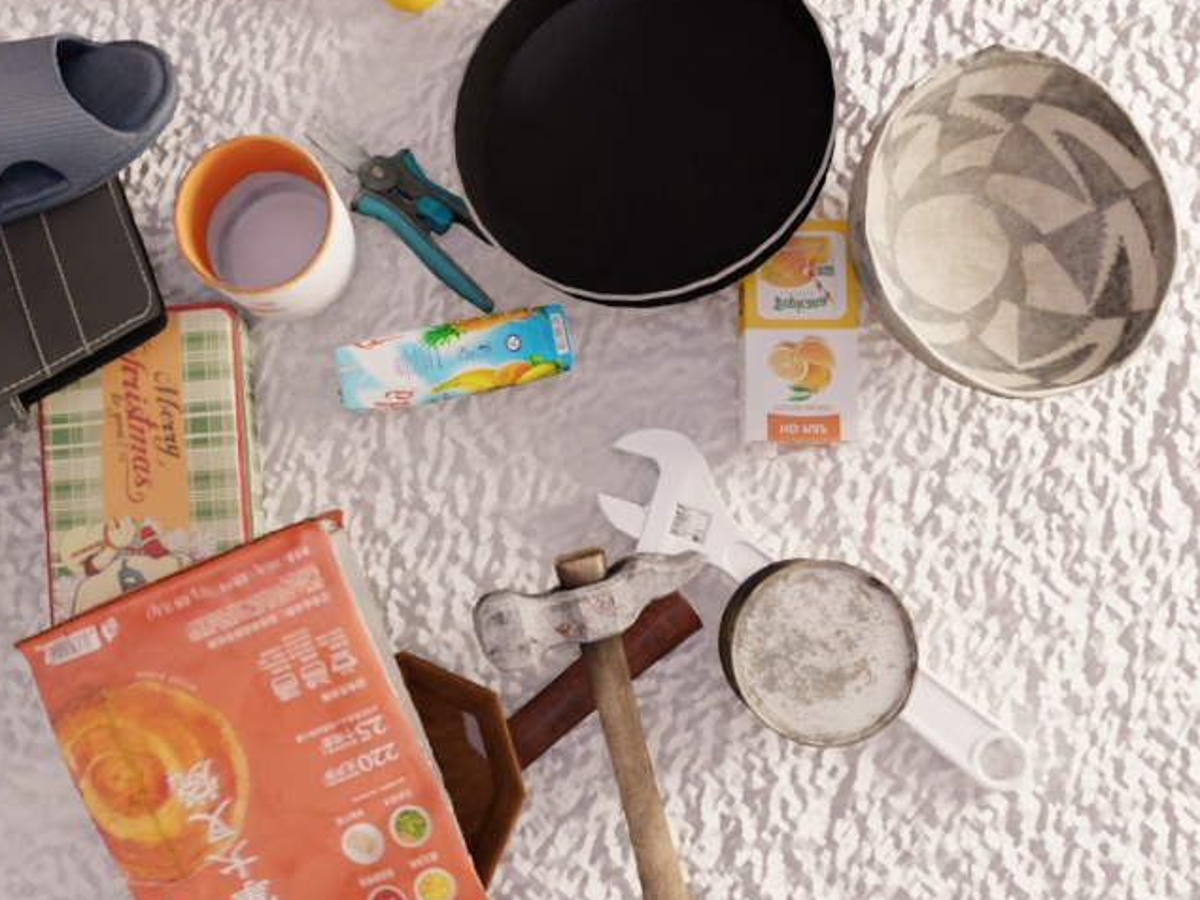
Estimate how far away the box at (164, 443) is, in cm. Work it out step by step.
Endpoints: (229, 307), (54, 620)
Real size ~ 19.2 cm
Size in the image = sqrt((229 - 54)**2 + (620 - 307)**2) = 359 px
Focal length ~ 1730 px
Distance = focal length * real size / size in the image = 1730 * 19.2 / 359 = 92.5 cm
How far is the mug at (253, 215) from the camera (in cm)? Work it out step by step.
Endpoints: (263, 134), (263, 317)
Real size ~ 9.6 cm
Size in the image = 317 - 134 = 183 px
Distance = focal length * real size / size in the image = 1730 * 9.6 / 183 = 90.8 cm
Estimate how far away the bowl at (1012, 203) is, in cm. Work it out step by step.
Endpoints: (1012, 50), (1012, 398)
Real size ~ 17.9 cm
Size in the image = 398 - 50 = 348 px
Distance = focal length * real size / size in the image = 1730 * 17.9 / 348 = 89.0 cm
